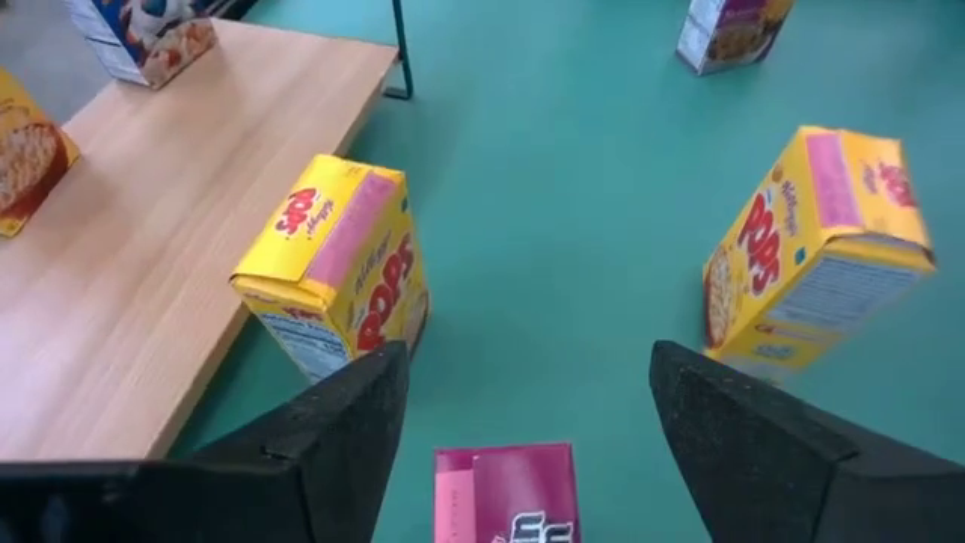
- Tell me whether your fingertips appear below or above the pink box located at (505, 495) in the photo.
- Above.
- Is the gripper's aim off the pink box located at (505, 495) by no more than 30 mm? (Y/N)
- N.
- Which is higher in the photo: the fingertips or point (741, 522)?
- The fingertips.
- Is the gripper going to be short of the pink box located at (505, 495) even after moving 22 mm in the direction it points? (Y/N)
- N.
